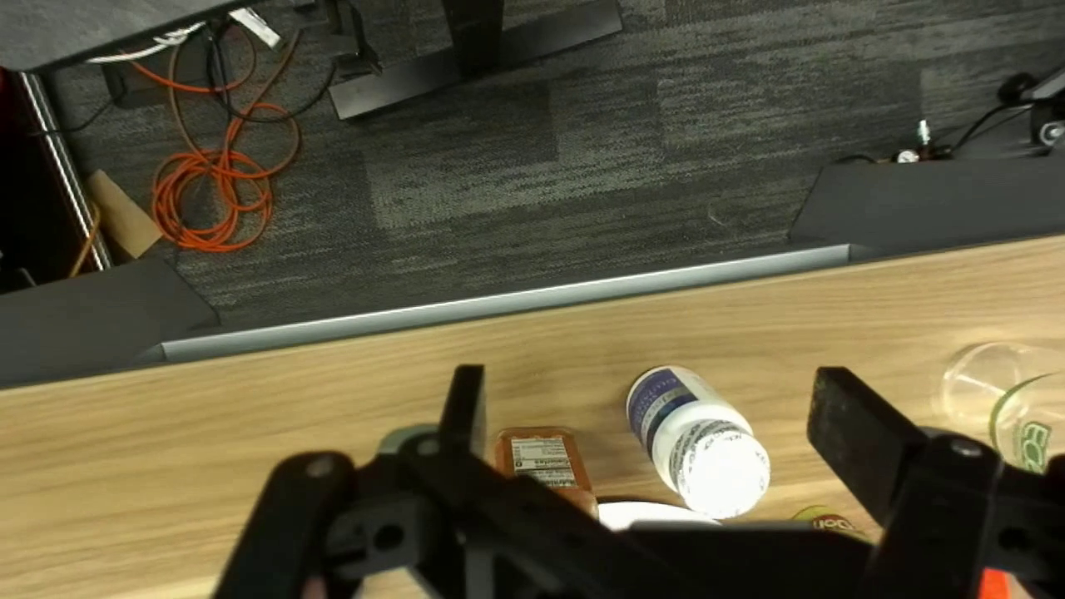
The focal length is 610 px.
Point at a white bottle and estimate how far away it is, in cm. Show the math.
Position in the image: (693, 431)
Edge pixels: (661, 476), (731, 406)
Size in pixels = √((731 - 661)² + (476 - 406)²) = 99 px
Physical size ≈ 4.3 cm
Distance from the camera = focal length × physical size / size in pixels = 610 × 4.3 / 99 = 26.5 cm
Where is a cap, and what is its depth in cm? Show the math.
Position in the image: (719, 460)
Edge pixels: (684, 435), (754, 504)
Size in pixels = √((754 - 684)² + (504 - 435)²) = 98 px
Physical size ≈ 4.1 cm
Distance from the camera = focal length × physical size / size in pixels = 610 × 4.1 / 98 = 25.5 cm
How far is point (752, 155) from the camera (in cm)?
138.8
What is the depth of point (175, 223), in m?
1.31
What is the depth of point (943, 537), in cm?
8.5
